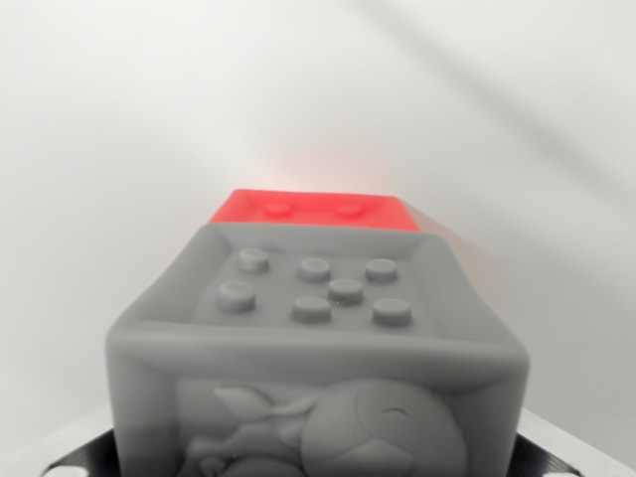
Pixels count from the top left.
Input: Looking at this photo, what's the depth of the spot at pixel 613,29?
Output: Somewhere near 148 millimetres.
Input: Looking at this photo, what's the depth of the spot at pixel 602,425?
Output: Somewhere near 188 millimetres.
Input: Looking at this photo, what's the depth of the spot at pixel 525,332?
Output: Somewhere near 176 millimetres.
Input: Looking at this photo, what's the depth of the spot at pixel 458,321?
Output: Somewhere near 77 millimetres.
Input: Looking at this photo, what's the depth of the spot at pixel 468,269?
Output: Somewhere near 170 millimetres.
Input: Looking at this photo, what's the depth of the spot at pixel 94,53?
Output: Somewhere near 149 millimetres.
